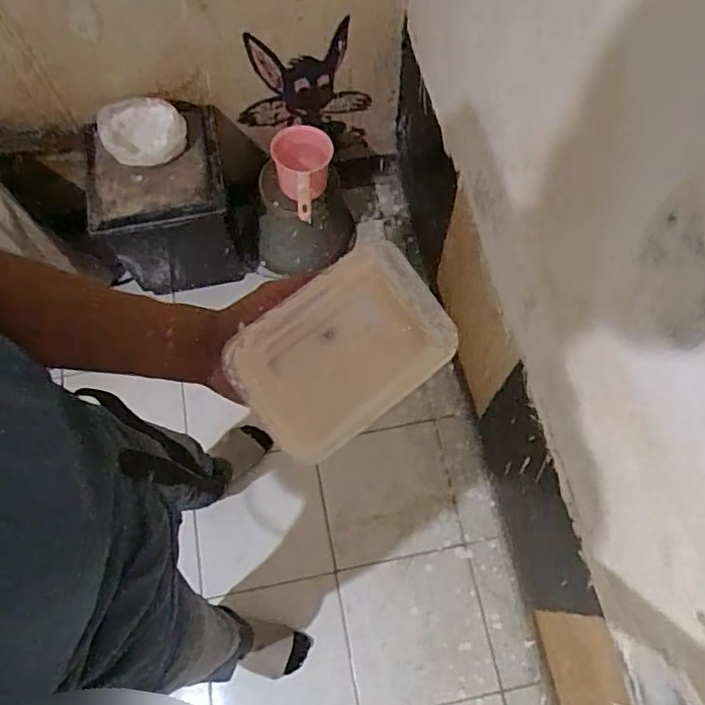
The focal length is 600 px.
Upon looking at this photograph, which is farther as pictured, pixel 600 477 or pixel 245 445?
pixel 245 445

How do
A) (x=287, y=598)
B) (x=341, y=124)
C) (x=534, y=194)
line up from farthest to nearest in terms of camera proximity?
1. (x=341, y=124)
2. (x=287, y=598)
3. (x=534, y=194)

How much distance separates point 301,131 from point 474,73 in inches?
15.43

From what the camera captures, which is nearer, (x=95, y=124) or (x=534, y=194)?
(x=534, y=194)

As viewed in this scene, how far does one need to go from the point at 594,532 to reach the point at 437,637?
1.946 ft

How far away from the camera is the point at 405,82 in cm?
140.3

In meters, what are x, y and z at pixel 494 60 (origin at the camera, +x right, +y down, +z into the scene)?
(0.287, -0.590, 1.216)

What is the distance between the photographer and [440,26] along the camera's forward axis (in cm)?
123.0

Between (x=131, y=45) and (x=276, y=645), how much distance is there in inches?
49.96

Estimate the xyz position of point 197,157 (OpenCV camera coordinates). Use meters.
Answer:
(-0.333, -0.418, 1.291)

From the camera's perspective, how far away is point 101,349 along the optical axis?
48.6cm

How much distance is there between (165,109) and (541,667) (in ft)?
4.632

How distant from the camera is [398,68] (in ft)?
4.531

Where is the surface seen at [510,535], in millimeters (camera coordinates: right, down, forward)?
(356, 414, 1364)

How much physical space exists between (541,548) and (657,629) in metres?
0.631

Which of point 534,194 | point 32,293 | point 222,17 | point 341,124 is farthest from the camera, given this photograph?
point 341,124

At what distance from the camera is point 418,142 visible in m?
1.549

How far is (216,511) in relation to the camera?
1.415 m

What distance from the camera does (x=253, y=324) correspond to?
467 mm

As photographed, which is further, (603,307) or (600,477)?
(600,477)

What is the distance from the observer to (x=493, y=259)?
102.4 centimetres

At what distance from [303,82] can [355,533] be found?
3.389 ft

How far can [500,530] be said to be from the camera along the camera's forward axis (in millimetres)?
1372
